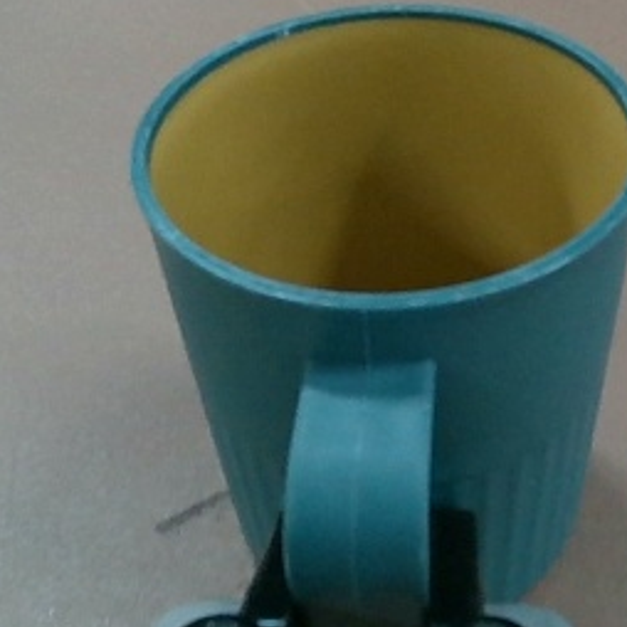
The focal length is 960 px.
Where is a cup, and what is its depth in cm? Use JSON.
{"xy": [391, 193], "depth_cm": 19.8}
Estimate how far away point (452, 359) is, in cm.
12.5
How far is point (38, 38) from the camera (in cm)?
37.8
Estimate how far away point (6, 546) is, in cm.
20.5
